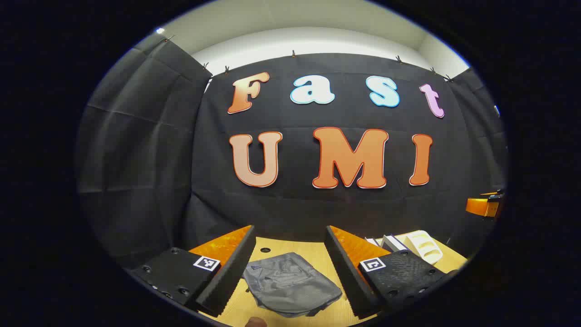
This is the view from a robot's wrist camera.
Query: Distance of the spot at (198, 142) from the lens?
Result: Close to 880 mm.
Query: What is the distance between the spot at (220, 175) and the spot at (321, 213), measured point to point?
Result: I'd say 660 mm.
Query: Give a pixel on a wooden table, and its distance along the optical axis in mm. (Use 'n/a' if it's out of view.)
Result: (272, 247), 709 mm
